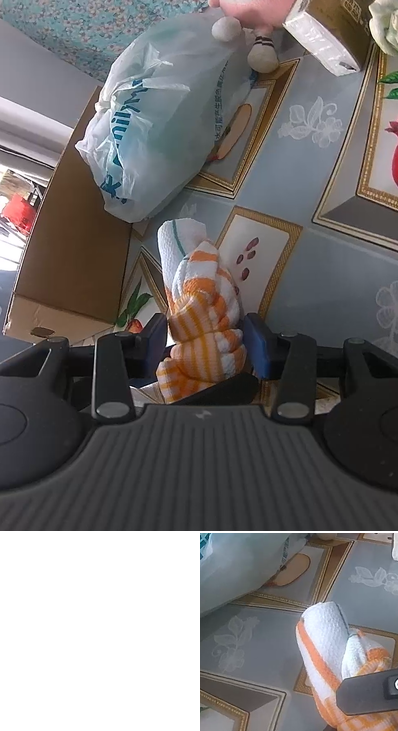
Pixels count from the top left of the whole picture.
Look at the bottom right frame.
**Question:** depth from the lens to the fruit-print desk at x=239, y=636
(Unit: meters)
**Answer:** ~0.220 m

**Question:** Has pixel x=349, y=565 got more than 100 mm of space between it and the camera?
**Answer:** yes

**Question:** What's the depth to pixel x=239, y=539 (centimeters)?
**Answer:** ~20.9 cm

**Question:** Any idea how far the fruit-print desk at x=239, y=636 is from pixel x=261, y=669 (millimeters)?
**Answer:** ~41 mm

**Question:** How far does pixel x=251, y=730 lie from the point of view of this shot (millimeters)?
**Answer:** ~164 mm

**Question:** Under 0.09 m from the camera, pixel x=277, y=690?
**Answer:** no

